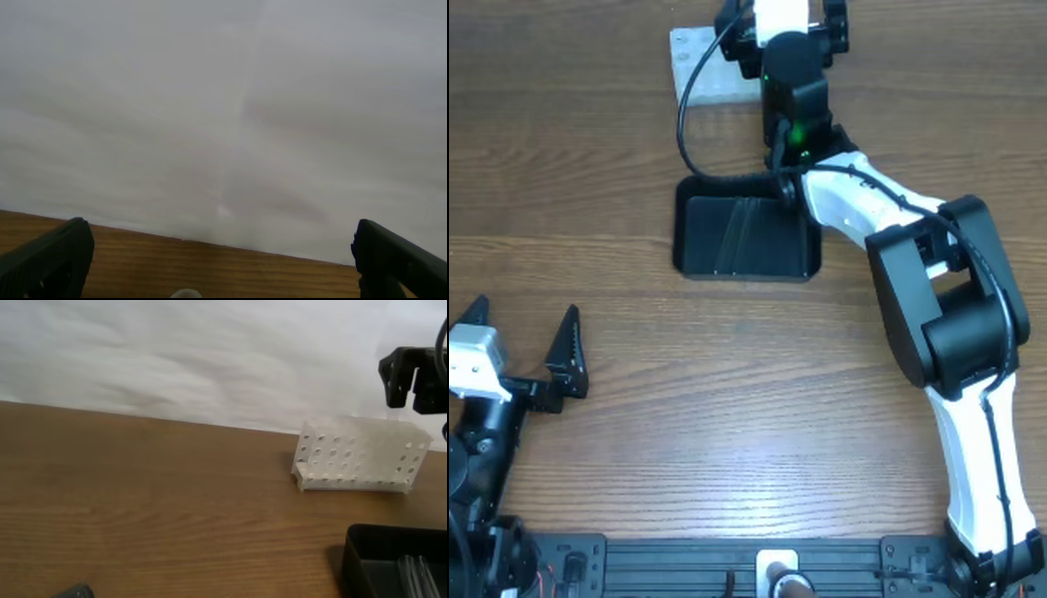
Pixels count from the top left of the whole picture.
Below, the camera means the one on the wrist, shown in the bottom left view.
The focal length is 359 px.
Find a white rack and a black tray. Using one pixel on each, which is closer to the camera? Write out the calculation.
White rack: pixel (358, 455), depth ≈ 49.4 cm
Black tray: pixel (363, 575), depth ≈ 32.2 cm
Comparison: 32.2 < 49.4
Answer: black tray
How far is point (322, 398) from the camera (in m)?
0.631
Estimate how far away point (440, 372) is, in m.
0.351
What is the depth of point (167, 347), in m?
0.553
